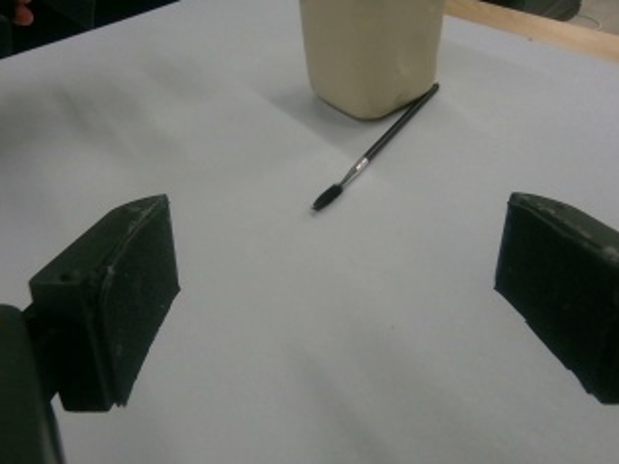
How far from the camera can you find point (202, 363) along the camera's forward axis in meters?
0.197

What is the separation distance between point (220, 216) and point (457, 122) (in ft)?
0.598

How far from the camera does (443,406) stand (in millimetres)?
171

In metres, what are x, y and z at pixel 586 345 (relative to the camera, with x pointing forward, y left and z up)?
(0.078, -0.051, -0.021)

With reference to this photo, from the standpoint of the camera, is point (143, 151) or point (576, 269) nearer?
point (576, 269)

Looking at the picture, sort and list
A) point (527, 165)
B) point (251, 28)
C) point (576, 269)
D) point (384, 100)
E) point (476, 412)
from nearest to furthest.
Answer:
point (576, 269) < point (476, 412) < point (527, 165) < point (384, 100) < point (251, 28)

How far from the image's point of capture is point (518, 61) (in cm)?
36.3

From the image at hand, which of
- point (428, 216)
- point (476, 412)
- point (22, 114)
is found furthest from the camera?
point (22, 114)

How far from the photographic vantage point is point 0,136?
37.6cm

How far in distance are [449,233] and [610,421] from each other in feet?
0.358

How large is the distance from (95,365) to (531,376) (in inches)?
6.69

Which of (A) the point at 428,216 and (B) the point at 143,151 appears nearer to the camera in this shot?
(A) the point at 428,216

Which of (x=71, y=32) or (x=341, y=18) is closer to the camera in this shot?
(x=341, y=18)

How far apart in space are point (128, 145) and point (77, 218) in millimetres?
83

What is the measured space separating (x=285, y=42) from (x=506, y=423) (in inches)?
15.87

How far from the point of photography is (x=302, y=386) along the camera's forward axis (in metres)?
0.184

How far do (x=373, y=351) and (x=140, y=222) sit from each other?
0.136 meters

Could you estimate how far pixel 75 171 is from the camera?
1.056 feet

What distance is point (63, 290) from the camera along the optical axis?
0.213 feet

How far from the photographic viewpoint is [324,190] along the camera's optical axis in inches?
10.73

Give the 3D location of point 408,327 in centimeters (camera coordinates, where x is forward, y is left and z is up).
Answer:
(19.8, -4.6, -4.4)

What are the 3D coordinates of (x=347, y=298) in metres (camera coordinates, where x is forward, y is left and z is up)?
(0.213, -0.019, -0.033)

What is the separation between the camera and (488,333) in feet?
0.626
